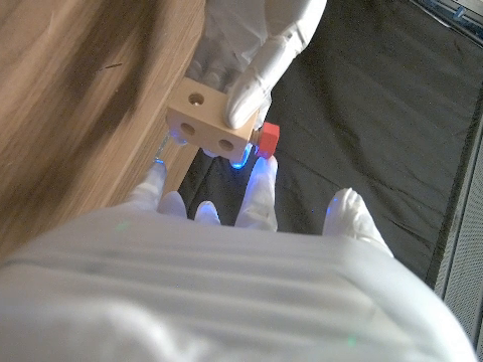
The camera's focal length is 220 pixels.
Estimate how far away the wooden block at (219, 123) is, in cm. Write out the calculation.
True size ≈ 6.0 cm
Opposite edges: (170, 102), (249, 136)
Apparent size = √((249 - 170)² + (136 - 102)²) = 86 px
Depth = focal length × true size / apparent size = 220 × 6.0 / 86 = 15.3 cm
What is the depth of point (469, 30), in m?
0.829
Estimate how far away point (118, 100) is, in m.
0.238
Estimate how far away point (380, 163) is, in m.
0.724
